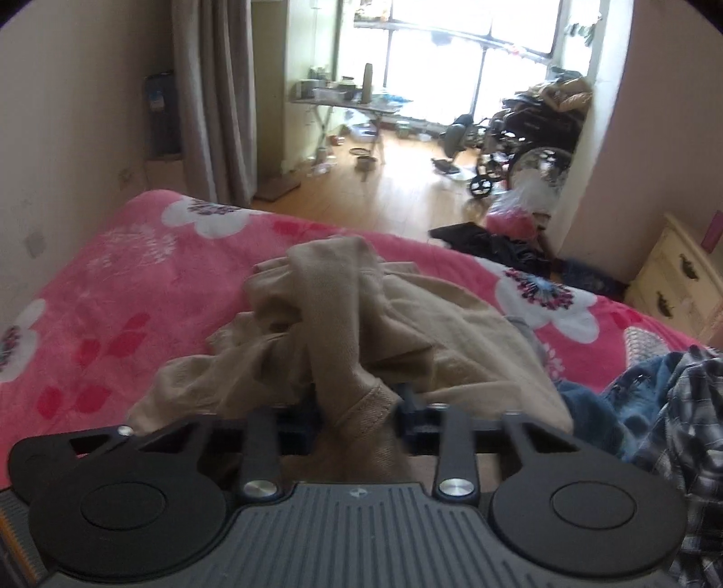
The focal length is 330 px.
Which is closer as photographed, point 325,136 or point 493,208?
point 493,208

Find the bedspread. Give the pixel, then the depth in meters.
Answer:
[113,290], 0.398 meters

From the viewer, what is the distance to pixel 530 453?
6.3 cm

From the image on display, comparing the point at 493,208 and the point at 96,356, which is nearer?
the point at 96,356

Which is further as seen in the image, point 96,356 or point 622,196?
point 622,196

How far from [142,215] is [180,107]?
2.763ft

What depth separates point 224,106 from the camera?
1.149 meters

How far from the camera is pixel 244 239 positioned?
1.625ft

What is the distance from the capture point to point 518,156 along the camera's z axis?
4.998ft

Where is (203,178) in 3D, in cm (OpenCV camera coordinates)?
(-66.7, -54.5, 123.8)

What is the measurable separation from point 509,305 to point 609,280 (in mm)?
1255

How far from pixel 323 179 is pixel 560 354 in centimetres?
172.6

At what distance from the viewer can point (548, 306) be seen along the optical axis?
0.444 meters

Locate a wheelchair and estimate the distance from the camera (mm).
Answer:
[529, 136], 1431 mm

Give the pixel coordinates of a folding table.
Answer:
(348, 104)

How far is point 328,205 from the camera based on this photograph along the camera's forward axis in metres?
1.617

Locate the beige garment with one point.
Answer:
(407,335)

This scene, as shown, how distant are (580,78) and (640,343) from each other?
144.4cm

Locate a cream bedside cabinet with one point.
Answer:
[678, 285]

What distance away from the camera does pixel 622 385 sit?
0.312m

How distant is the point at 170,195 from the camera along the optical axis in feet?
1.934

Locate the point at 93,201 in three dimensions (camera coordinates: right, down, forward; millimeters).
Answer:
(-1082, -429, 992)
